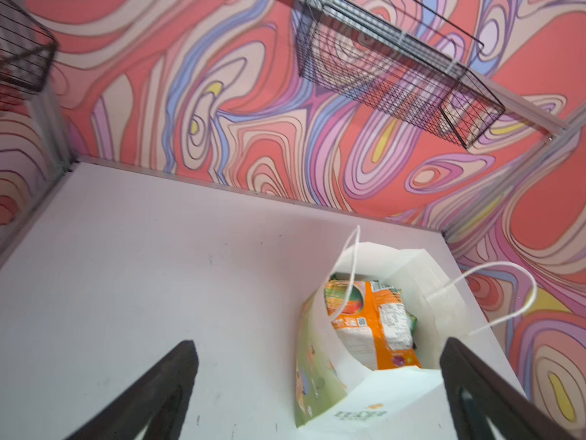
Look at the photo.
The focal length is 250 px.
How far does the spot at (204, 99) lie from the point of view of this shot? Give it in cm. 56.5cm
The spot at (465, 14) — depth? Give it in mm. 462mm
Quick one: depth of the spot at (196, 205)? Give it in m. 0.632m
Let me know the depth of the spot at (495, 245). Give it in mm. 764mm
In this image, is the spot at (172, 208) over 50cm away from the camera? Yep
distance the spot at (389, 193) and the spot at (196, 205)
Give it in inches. 23.0in
